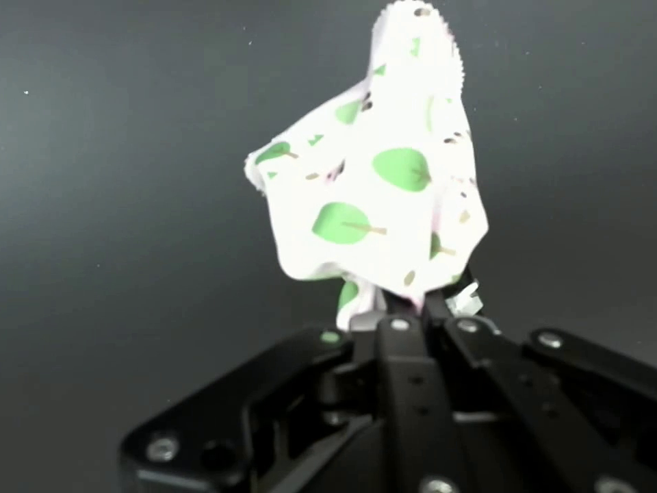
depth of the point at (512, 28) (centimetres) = 44.8
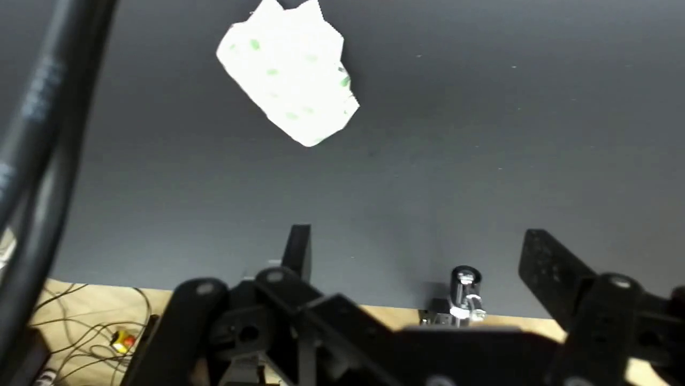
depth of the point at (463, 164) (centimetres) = 57.7
